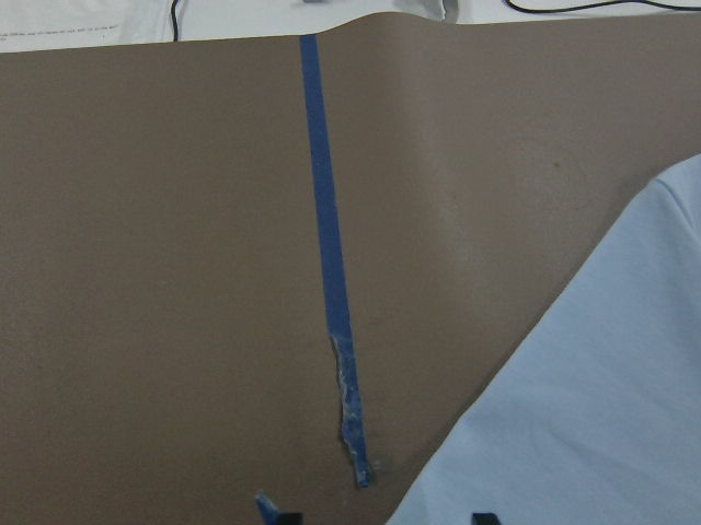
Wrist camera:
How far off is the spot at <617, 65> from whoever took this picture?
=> 12.0 inches
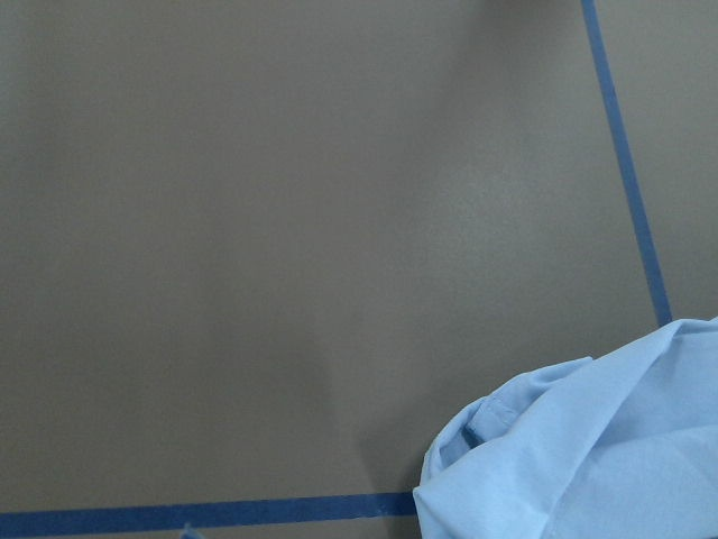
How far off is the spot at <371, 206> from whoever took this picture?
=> 11.4 inches
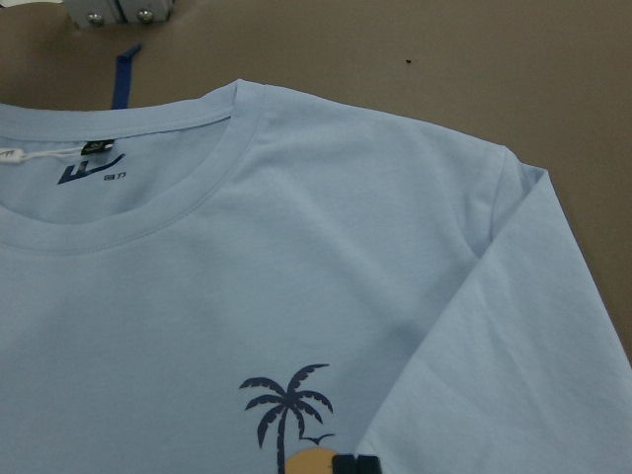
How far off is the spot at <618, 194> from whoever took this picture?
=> 10.0 inches
